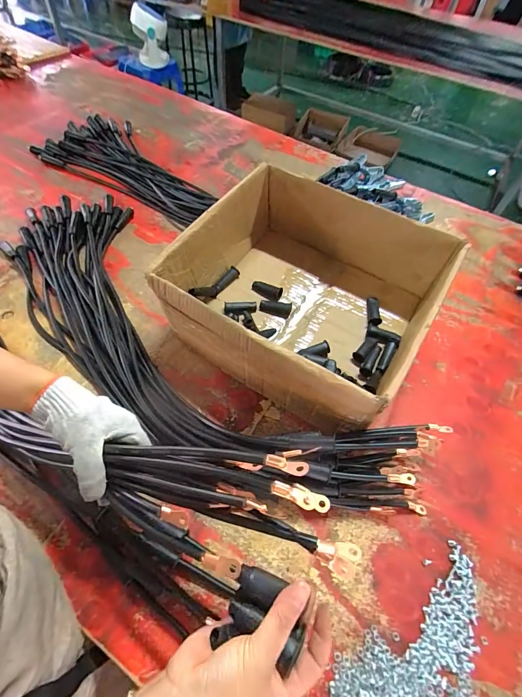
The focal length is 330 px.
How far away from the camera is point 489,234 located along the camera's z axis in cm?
91.2

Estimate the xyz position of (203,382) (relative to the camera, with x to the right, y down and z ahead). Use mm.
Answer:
(-103, 59, 597)

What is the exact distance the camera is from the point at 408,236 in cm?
59.7

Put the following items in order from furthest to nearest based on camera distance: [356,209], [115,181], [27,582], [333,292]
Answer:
1. [115,181]
2. [333,292]
3. [356,209]
4. [27,582]

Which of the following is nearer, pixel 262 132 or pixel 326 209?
pixel 326 209

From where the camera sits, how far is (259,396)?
0.585m

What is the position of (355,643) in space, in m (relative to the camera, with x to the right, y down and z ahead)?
(0.115, 0.360, 0.404)

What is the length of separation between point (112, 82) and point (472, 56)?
2091 millimetres

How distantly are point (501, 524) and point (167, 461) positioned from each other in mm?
502

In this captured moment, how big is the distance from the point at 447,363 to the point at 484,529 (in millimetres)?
293

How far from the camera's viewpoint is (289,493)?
0.900ft

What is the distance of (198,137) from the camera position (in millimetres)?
1124

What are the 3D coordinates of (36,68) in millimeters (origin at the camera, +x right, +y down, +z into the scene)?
(-861, -1077, 1312)

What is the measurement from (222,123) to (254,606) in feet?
4.414

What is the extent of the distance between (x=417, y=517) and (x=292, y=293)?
443 millimetres

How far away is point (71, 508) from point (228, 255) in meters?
0.514

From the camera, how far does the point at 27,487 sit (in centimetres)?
48.8

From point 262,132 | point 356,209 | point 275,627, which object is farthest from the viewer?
point 262,132

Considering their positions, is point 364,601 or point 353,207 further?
point 353,207

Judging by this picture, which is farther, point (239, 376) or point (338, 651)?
point (239, 376)

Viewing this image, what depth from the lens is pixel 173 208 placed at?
2.796 ft

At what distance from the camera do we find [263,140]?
1.149m

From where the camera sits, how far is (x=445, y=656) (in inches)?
15.63
